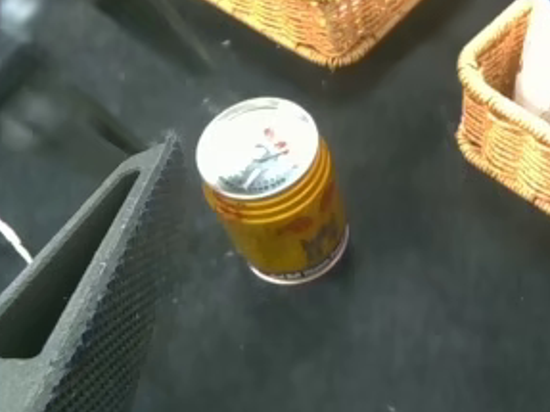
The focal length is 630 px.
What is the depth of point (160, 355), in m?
0.345
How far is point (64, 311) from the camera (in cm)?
9.1
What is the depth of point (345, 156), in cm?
40.2
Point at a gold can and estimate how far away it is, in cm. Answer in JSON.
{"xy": [269, 190], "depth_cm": 28.6}
